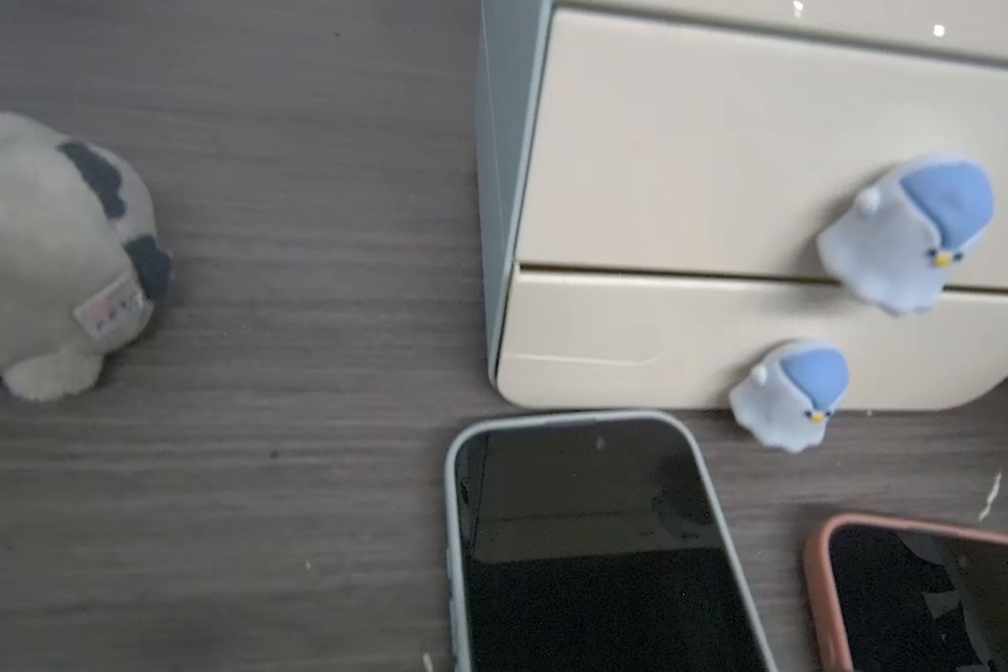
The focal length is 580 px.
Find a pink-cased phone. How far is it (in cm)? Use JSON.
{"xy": [819, 549], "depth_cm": 16.2}
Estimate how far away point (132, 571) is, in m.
0.135
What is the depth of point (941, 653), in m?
0.151
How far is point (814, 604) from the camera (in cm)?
15.7
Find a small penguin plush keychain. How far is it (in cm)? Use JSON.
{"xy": [910, 225], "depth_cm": 12.1}
